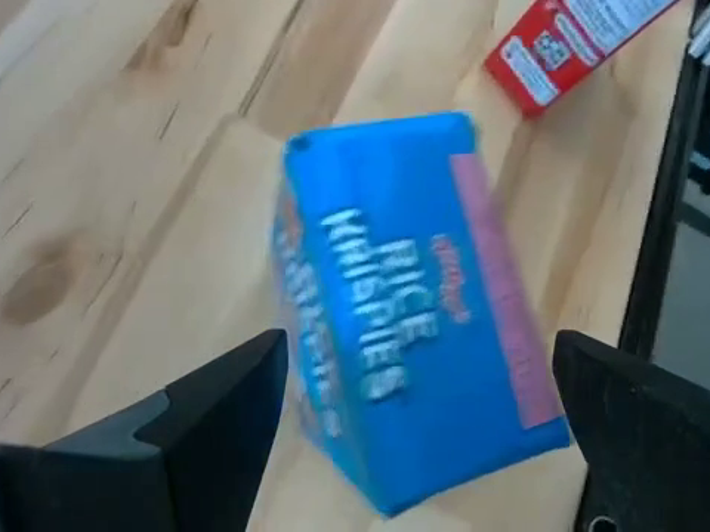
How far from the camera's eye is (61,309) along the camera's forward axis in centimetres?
18.6

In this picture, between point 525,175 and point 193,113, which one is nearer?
point 193,113

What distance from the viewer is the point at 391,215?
8.9cm

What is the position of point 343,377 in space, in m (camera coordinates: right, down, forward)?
(-0.002, 0.020, 0.087)

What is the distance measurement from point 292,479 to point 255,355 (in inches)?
4.87

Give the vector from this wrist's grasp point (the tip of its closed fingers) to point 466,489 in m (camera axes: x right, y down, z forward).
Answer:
(0.033, 0.080, 0.100)

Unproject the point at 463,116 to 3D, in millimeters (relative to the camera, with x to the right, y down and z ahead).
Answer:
(22, -31, 97)

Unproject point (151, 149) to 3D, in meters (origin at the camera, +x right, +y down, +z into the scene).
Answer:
(-0.085, -0.049, 0.207)

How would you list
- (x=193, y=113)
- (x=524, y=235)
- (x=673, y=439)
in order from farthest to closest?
(x=524, y=235) > (x=193, y=113) > (x=673, y=439)

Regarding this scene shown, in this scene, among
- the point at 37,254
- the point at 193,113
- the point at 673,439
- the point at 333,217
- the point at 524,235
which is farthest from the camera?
the point at 524,235

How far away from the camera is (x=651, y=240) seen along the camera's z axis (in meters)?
0.267

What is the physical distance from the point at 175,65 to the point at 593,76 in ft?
0.774

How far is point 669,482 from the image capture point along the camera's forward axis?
6.7 cm

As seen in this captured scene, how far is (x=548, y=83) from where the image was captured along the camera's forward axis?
235 millimetres

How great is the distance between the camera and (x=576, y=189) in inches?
10.24

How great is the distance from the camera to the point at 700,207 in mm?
1471

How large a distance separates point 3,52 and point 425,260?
0.685ft

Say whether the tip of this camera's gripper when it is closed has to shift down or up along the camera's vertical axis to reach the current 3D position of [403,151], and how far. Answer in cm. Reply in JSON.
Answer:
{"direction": "up", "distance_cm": 4.2}

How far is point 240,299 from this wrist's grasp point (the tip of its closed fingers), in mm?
114

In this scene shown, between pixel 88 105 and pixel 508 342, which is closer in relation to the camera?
pixel 508 342

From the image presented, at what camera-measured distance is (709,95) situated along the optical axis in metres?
0.440

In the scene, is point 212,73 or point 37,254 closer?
point 37,254

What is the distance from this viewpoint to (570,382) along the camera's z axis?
0.314 ft

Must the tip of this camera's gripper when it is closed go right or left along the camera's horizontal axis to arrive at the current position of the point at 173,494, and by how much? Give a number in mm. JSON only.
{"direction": "left", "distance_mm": 39}

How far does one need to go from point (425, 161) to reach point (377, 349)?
1.45 inches

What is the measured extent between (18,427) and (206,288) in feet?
0.261
